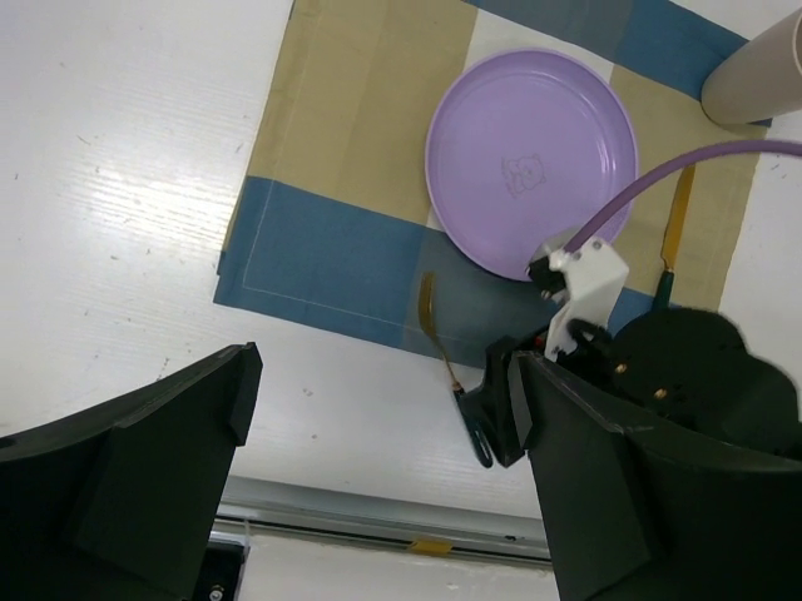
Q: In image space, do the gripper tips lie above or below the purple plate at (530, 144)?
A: Below.
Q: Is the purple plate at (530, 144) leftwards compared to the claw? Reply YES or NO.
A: NO.
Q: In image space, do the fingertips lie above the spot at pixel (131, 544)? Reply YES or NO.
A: YES.
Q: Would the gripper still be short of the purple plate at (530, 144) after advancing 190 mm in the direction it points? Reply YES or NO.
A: YES.
